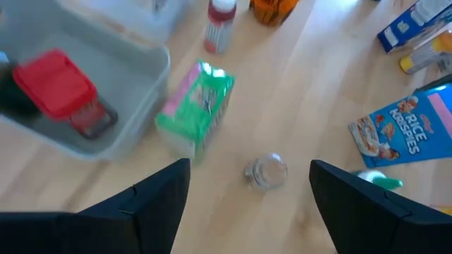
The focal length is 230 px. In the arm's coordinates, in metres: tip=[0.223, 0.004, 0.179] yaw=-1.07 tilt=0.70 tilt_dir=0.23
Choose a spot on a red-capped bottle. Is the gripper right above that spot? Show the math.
Red-capped bottle: pixel (219, 25)
Where the gripper would land: (204, 191)
Gap right in the image ≈ 0.007 m
Gap up in the image ≈ 0.199 m
Image right, in the arm's axes = (cos(yaw), sin(yaw)) = (cos(-1.07), sin(-1.07)) = (0.480, -0.877)
Image up, in the arm's axes = (-sin(yaw), cos(yaw)) = (0.877, 0.480)
Move = gap right × image right + gap up × image up = 0.007 × (0.480, -0.877) + 0.199 × (0.877, 0.480) = (0.178, 0.089) m
New position = tip + move = (0.223, 0.004) + (0.178, 0.089) = (0.401, 0.093) m
Distance to move = √(0.178² + 0.089²) = 0.199 m
Lined up (within 0.02 m)? 0.199 ≥ 0.02, so no
